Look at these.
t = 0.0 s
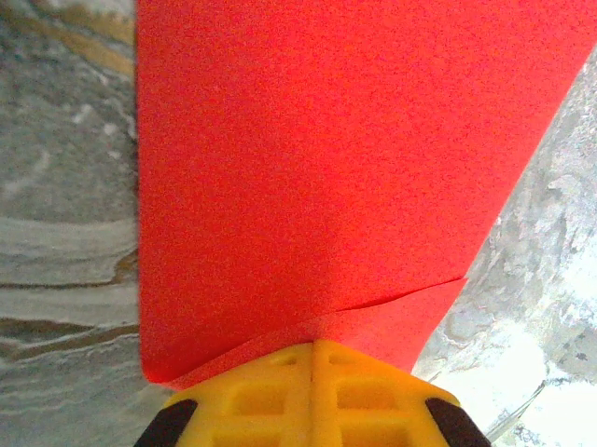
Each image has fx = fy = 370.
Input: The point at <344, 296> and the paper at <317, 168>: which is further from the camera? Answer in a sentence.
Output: I'd go with the point at <344, 296>.
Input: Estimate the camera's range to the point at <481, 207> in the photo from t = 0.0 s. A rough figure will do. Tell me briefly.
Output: Depth: 4 inches.
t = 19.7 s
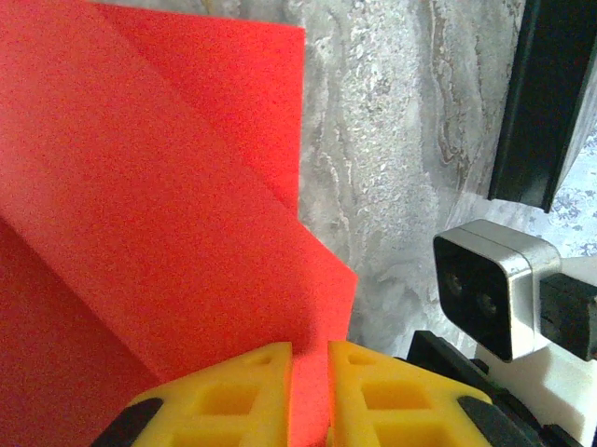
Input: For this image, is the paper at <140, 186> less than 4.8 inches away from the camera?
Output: Yes
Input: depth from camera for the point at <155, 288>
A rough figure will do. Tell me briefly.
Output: Looks like 3 inches.
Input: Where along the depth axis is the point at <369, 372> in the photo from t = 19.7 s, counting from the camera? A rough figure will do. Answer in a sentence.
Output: It's roughly 3 inches from the lens.
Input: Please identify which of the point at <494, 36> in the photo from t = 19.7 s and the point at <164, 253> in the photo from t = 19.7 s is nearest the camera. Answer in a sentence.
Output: That's the point at <164, 253> in the photo from t = 19.7 s.
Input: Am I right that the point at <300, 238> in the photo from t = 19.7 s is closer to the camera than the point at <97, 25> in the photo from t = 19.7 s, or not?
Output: No
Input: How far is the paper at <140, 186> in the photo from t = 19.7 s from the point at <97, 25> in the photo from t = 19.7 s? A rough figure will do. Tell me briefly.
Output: ~1 inch
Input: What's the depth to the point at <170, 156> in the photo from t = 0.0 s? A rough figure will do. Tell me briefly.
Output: Close to 2 inches.
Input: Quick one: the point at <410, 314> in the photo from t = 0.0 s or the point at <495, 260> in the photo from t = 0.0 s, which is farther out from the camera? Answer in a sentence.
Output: My answer is the point at <495, 260> in the photo from t = 0.0 s.
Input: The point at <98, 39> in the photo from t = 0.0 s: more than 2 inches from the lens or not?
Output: No
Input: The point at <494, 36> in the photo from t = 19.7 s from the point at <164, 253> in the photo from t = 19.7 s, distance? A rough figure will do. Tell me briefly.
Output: approx 8 inches
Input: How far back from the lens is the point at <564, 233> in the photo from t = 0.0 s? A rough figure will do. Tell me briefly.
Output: Approximately 7 inches.
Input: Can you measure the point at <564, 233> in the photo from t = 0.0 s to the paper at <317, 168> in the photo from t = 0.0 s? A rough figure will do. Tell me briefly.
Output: approx 7 inches
